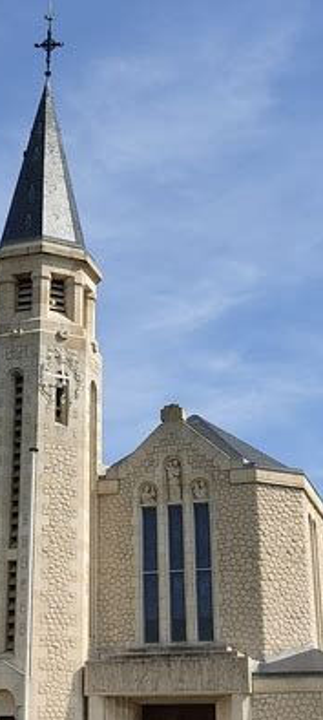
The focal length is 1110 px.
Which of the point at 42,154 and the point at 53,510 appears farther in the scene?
the point at 42,154

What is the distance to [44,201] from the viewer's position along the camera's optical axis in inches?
1573

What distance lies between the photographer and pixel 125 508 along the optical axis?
120ft

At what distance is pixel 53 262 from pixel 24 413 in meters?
5.82

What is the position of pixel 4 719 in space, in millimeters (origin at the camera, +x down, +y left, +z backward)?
(10617, 4648, -32768)

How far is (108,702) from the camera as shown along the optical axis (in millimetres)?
33220

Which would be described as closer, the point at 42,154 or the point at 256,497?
the point at 256,497

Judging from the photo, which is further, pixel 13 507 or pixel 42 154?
pixel 42 154

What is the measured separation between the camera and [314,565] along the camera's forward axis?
3881cm

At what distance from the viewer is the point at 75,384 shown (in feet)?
121

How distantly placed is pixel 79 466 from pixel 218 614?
6.36m

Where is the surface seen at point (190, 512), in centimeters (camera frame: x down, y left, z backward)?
(493, -93, -3604)

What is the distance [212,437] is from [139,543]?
4.47 m

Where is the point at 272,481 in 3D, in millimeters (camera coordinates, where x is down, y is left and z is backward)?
(3910, -3566, -36050)

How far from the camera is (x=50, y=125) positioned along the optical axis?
1712 inches

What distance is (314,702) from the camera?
31640mm

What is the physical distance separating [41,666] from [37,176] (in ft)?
58.6

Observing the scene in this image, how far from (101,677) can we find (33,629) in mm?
2448

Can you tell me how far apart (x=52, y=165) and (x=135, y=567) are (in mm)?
15677

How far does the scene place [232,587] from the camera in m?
34.6

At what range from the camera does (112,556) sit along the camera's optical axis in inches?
1430
